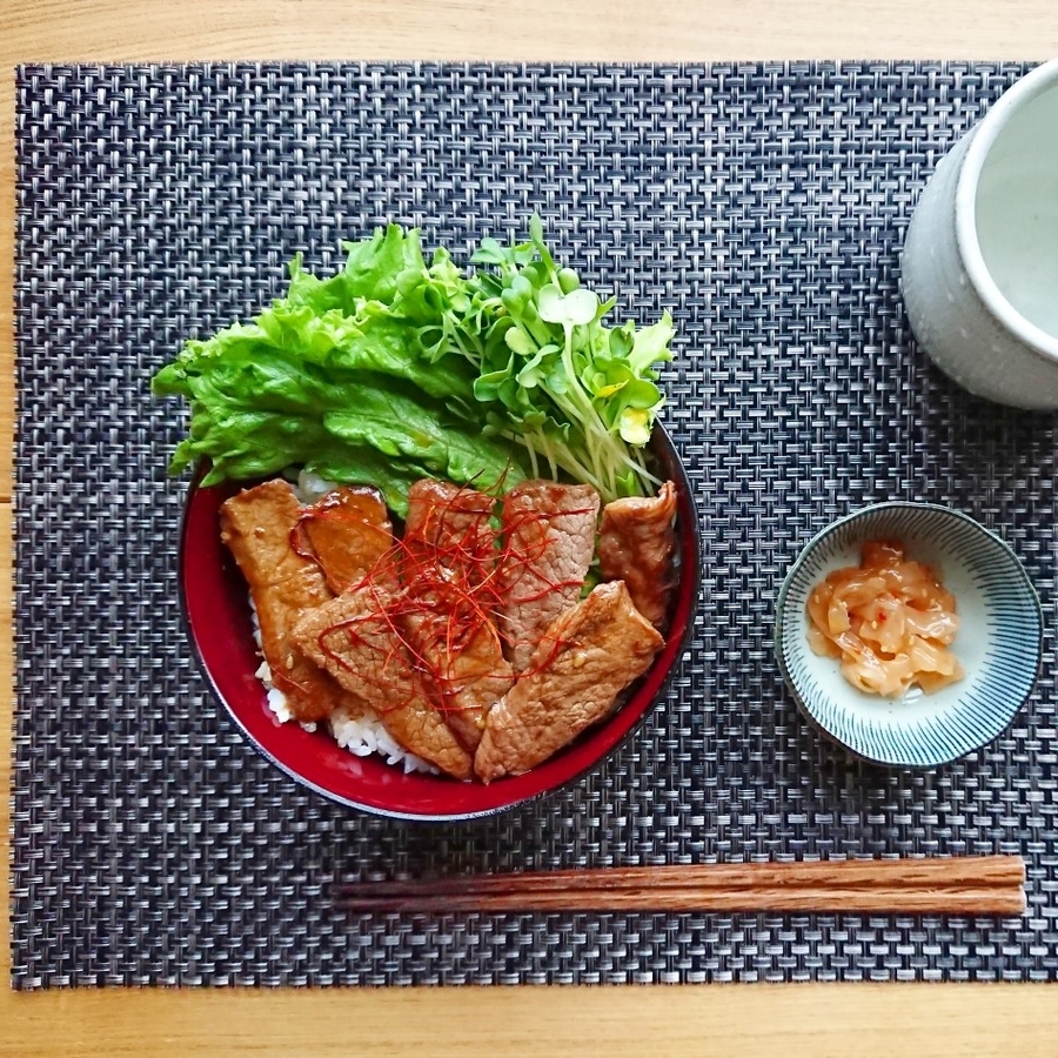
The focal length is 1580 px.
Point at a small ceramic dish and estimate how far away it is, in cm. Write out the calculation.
Position in the image: (976, 641)
Edges: (846, 748), (990, 534)
Apparent span = sqrt((990 - 846)^2 + (748 - 534)^2) = 258 px
Actual span: about 7.9 cm
Depth = focal length * actual span / apparent span = 1580 * 7.9 / 258 = 48.4 cm
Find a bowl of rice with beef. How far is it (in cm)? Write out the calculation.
Position in the image: (439, 633)
Edges: (193, 636), (692, 620)
Apparent span = sqrt((692 - 193)^2 + (636 - 620)^2) = 499 px
Actual span: about 14.4 cm
Depth = focal length * actual span / apparent span = 1580 * 14.4 / 499 = 45.6 cm
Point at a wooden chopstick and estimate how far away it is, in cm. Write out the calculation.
Position in the image: (723, 890)
Edges: (334, 902), (1023, 879)
Apparent span = sqrt((1023 - 334)^2 + (902 - 879)^2) = 689 px
Actual span: about 21.8 cm
Depth = focal length * actual span / apparent span = 1580 * 21.8 / 689 = 50.0 cm
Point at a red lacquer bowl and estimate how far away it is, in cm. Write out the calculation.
Position in the image: (370, 774)
Edges: (201, 668), (658, 692)
Apparent span = sqrt((658 - 201)^2 + (692 - 668)^2) = 458 px
Actual span: about 13.1 cm
Depth = focal length * actual span / apparent span = 1580 * 13.1 / 458 = 45.2 cm
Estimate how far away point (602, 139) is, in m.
0.507
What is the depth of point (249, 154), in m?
0.506
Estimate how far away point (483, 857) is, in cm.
50.2
